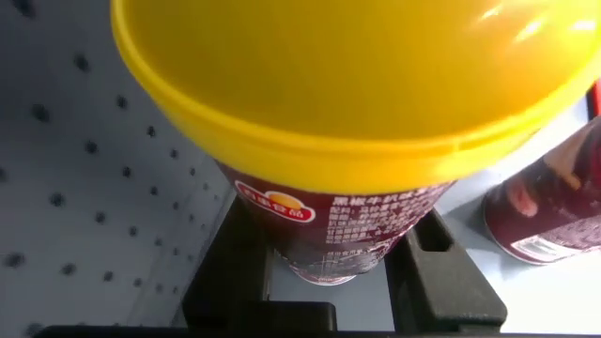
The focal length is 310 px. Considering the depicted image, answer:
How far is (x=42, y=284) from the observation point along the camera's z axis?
123 mm

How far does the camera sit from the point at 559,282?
220 mm

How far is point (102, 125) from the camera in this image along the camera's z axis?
0.134 metres

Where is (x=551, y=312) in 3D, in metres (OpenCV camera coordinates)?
(0.176, 0.098, 0.213)

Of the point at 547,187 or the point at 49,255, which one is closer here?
the point at 49,255

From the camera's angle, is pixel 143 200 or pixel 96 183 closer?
pixel 96 183

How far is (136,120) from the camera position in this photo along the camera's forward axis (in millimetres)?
150

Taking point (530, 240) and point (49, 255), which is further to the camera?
point (530, 240)

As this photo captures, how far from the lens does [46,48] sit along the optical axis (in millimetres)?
106

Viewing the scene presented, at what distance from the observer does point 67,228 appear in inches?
5.04

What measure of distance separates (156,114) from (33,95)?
0.060 metres

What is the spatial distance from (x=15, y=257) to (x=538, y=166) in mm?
264

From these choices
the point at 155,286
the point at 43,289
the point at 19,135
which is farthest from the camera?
the point at 155,286

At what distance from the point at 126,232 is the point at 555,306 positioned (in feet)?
0.929

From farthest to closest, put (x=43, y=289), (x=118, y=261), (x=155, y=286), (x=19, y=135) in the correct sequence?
(x=155, y=286)
(x=118, y=261)
(x=43, y=289)
(x=19, y=135)

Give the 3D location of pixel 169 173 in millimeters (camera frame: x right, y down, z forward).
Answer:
(-78, 0, 183)

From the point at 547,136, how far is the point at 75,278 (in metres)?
0.359

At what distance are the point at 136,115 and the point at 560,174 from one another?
0.729 ft

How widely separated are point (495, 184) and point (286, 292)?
19.3 centimetres

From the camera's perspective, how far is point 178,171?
0.192 m

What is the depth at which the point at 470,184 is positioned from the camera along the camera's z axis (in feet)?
0.840

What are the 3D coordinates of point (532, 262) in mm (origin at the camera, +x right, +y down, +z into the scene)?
(166, 64, 217)

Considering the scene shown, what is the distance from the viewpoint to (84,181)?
0.131 m
